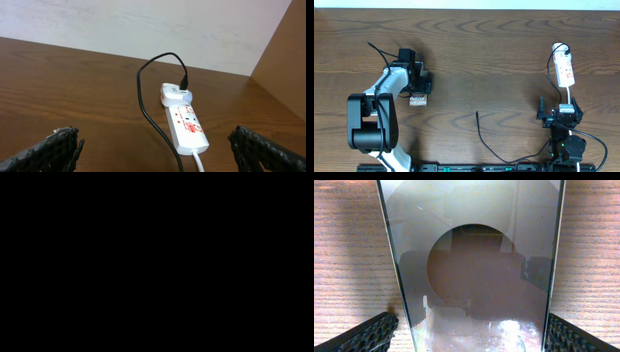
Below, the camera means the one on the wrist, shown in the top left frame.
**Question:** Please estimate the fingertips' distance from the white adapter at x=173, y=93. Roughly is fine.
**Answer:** 10 in

